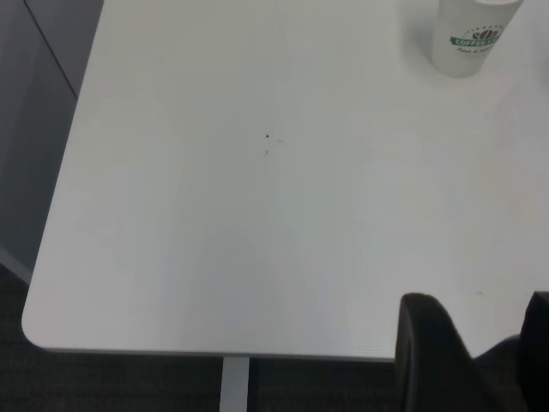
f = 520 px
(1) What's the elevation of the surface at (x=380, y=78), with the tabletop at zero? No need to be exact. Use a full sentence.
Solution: The surface at (x=380, y=78) is 0cm above the tabletop.
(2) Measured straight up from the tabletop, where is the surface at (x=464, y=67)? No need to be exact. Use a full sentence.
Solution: Measured up from the tabletop, the surface at (x=464, y=67) is at 2cm.
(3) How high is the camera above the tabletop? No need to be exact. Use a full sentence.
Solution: The camera is 46cm above the tabletop.
